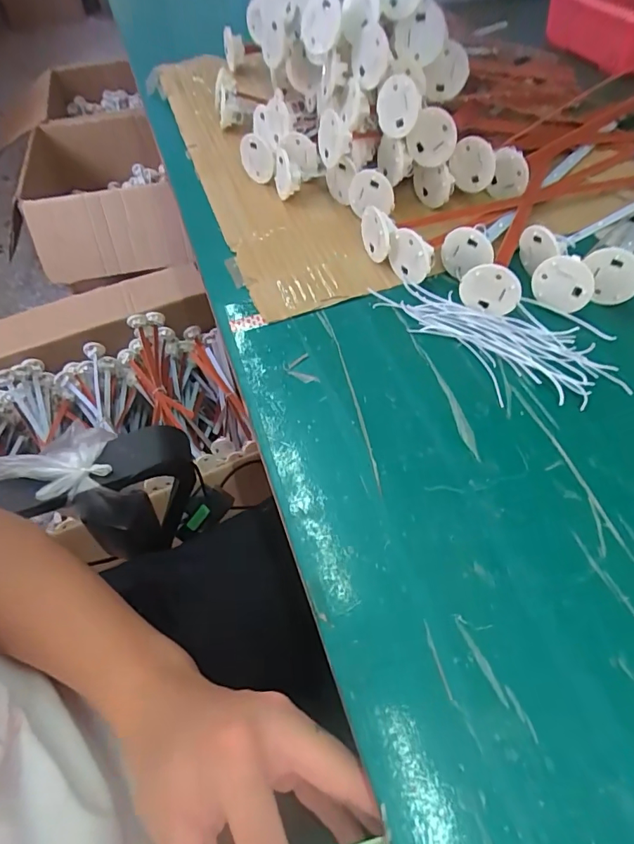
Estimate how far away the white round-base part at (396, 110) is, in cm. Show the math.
Edges: (399, 73), (399, 139)
Actual size ≈ 4.8 cm
Size in the image = 139 − 73 = 66 px
Focal length ≈ 480 px
Depth = focal length × actual size / size in the image = 480 × 4.8 / 66 = 34.9 cm
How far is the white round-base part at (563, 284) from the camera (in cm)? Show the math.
Edges: (530, 284), (594, 284)
Actual size ≈ 4.2 cm
Size in the image = 594 − 530 = 64 px
Depth = focal length × actual size / size in the image = 480 × 4.2 / 64 = 31.5 cm
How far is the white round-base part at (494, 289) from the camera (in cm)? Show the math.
Edges: (458, 289), (521, 289)
Actual size ≈ 4.2 cm
Size in the image = 521 − 458 = 63 px
Depth = focal length × actual size / size in the image = 480 × 4.2 / 63 = 32.0 cm
